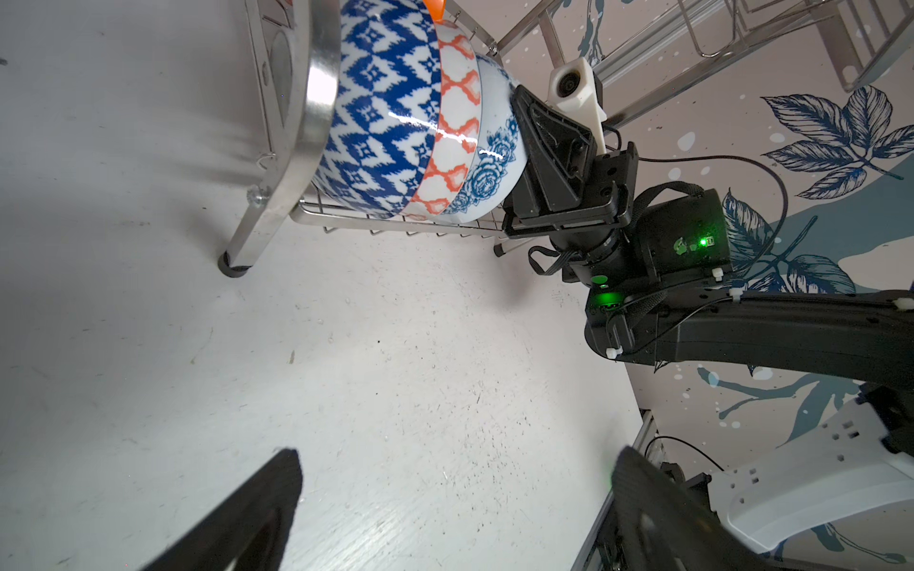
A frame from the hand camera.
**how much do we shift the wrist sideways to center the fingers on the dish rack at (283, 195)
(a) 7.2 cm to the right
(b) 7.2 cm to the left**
(b)

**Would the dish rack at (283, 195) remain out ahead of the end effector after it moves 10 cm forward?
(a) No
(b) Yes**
(a)

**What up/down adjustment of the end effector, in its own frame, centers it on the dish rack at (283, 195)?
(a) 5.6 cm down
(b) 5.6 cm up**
(b)

